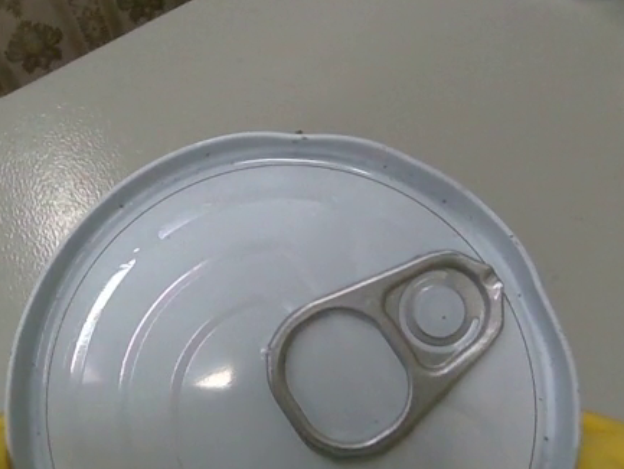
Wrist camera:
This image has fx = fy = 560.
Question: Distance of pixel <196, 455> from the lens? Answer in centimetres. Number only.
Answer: 7.4

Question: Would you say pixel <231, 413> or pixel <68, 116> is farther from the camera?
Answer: pixel <68, 116>

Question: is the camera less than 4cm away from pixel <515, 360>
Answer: No

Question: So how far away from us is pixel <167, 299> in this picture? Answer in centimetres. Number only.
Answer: 8.0

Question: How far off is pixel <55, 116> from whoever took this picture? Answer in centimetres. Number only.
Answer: 18.0

